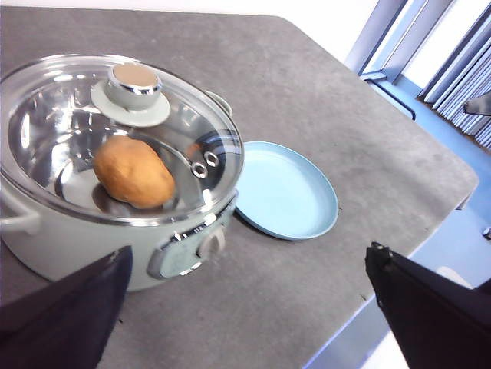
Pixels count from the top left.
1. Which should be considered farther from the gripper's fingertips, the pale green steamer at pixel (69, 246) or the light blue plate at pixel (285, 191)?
The light blue plate.
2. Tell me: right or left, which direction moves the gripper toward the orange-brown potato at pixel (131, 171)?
Left.
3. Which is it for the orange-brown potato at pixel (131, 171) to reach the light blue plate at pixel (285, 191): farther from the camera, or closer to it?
Farther.
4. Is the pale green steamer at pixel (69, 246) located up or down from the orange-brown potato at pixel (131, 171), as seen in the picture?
Down.
